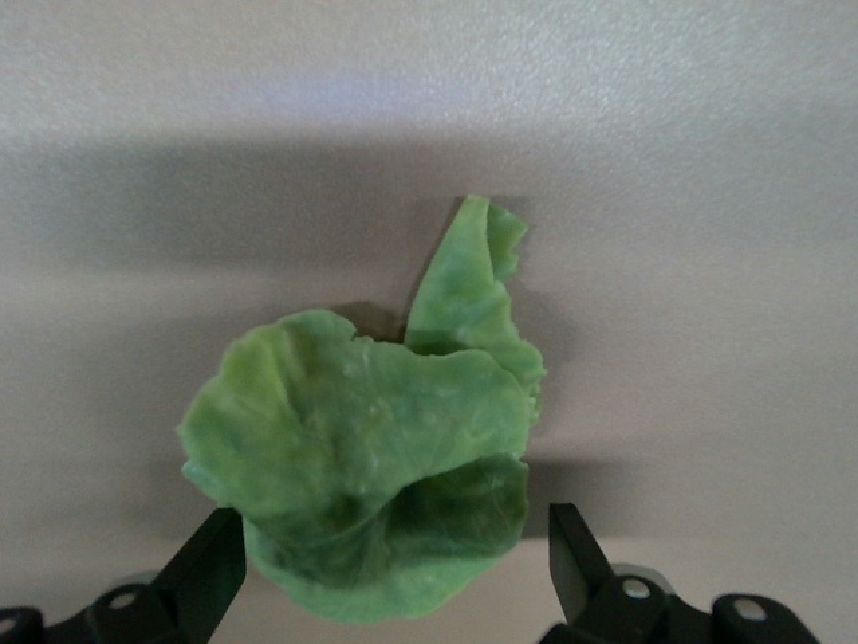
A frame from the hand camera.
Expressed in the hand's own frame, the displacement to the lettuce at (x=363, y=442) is 0.6 centimetres left, 3.6 centimetres up and 3.5 centimetres back.
